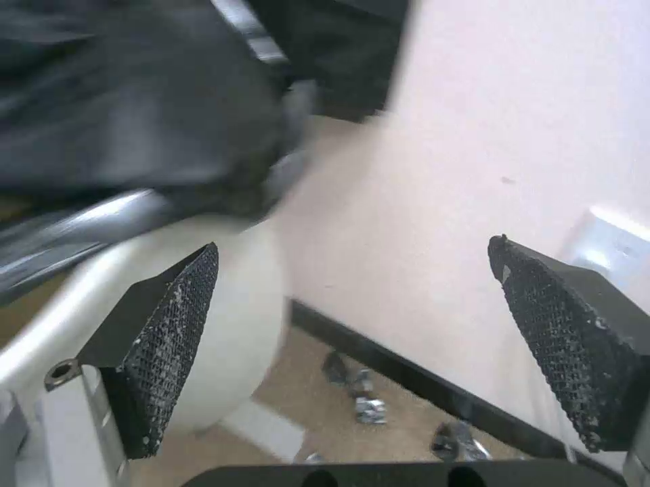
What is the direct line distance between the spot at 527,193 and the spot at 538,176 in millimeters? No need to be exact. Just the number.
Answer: 22
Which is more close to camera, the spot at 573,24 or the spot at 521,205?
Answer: spot at 573,24
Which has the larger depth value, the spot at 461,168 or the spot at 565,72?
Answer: spot at 461,168
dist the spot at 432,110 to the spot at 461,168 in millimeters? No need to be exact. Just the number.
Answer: 76
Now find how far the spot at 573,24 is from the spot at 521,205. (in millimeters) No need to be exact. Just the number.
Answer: 172
